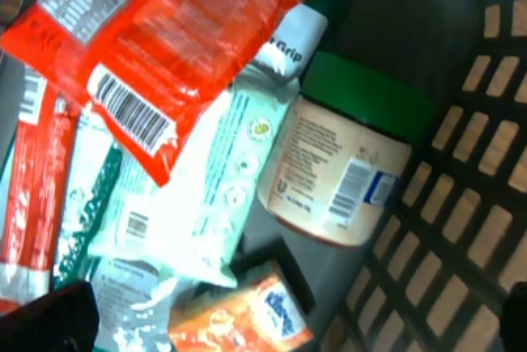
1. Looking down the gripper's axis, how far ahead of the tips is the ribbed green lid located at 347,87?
11.6 centimeters
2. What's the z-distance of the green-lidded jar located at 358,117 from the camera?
19.2 centimeters
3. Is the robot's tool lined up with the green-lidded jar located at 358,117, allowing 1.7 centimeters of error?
Nope
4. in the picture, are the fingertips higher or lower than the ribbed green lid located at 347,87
Lower
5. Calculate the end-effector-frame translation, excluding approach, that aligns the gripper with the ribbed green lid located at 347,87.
Right 2.4 centimeters, then up 1.5 centimeters
